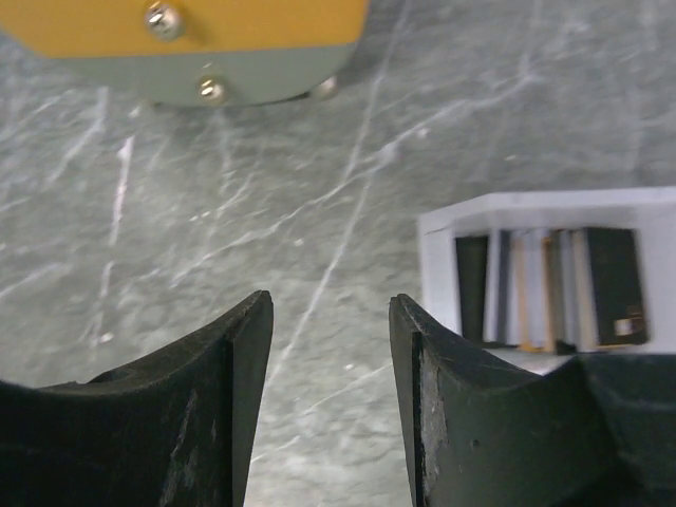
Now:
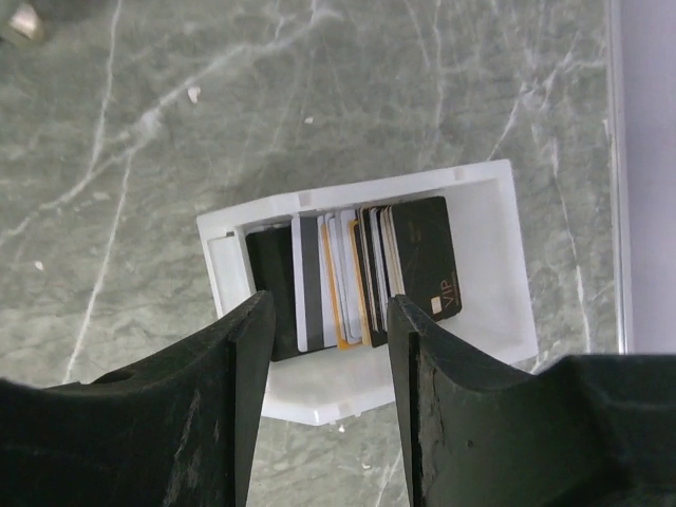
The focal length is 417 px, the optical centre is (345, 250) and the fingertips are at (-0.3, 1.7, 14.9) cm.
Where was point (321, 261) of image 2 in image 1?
[513, 269]
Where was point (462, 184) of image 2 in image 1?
[665, 202]
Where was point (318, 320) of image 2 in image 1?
[503, 320]
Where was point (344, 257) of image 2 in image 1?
[535, 268]
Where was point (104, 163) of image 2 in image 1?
[353, 176]
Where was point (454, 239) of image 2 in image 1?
[646, 269]
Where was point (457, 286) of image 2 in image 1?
[647, 316]
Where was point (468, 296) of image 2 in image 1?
[660, 326]
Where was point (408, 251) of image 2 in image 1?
[596, 272]
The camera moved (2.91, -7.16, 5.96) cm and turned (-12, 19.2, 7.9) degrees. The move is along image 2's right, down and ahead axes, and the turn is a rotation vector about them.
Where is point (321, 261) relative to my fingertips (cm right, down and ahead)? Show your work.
In image 1: (513, 269)
Lens distortion: small
With the camera's turn undone = (513, 269) rotated by (12, -19.2, -7.9) degrees = (361, 170)
Disparity in y = 170 − 261 = -91 px
Pixels from centre = 170 − 250 = -80 px
Depth = (focal length × move down − pixels from centre × move ahead) / disparity = (417 × (-7.16) − (-80) × 5.96) / (-91) = (-2985.72 − (-476.8)) / (-91) = -2508.92 / (-91) = 27.6 cm
Right of the camera = (x − centre x) × depth / focal length = (321 − 345) × 27.6 / 417 = -1.6 cm
Down from the camera = (y − centre y) × depth / focal length = (261 − 250) × 27.6 / 417 = 0.7 cm
Offset = (right, down, depth) − fingertips = (-1.6, 0.7, 27.6) − (-0.3, 1.7, 14.9) = (-1.3, -1.0, 12.7) cm
Would closing now pinch that exact spot? no
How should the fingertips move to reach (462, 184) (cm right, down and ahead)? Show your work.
In image 1: (665, 202)
Lens distortion: small
With the camera's turn undone = (665, 202) rotated by (12, -19.2, -7.9) degrees = (480, 95)
Disparity in y = 95 − 184 = -89 px
Pixels from centre = 95 − 250 = -155 px
Depth = (focal length × move down − pixels from centre × move ahead) / disparity = (417 × (-7.16) − (-155) × 5.96) / (-89) = (-2985.72 − (-923.8)) / (-89) = -2061.92 / (-89) = 23.2 cm
Right of the camera = (x − centre x) × depth / focal length = (462 − 345) × 23.2 / 417 = 6.5 cm
Down from the camera = (y − centre y) × depth / focal length = (184 − 250) × 23.2 / 417 = -3.7 cm
Offset = (right, down, depth) − fingertips = (6.5, -3.7, 23.2) − (-0.3, 1.7, 14.9) = (6.8, -5.4, 8.3) cm
Would closing now pinch that exact spot? no
